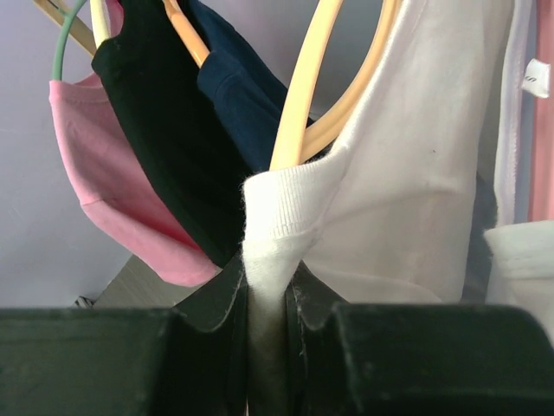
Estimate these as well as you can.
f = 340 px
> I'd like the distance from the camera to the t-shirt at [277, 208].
Roughly 9.6 centimeters.
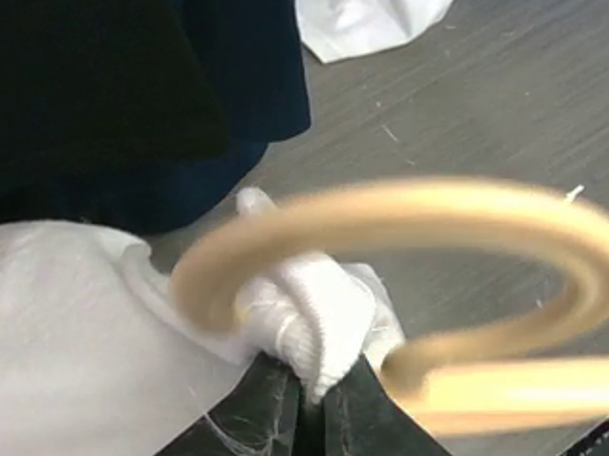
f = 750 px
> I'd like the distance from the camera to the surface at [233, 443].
Roughly 8.8 centimeters.
